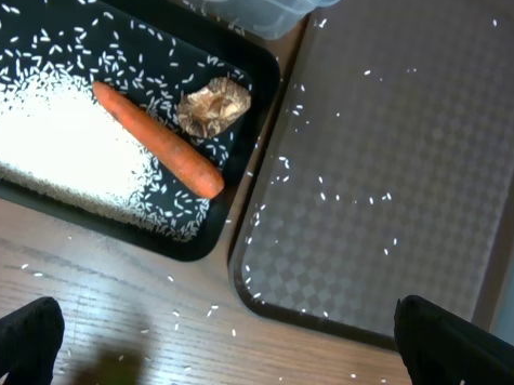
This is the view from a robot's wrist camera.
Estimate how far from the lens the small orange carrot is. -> 28.8 cm
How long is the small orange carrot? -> 13.3 cm
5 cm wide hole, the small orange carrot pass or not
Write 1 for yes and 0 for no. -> 1
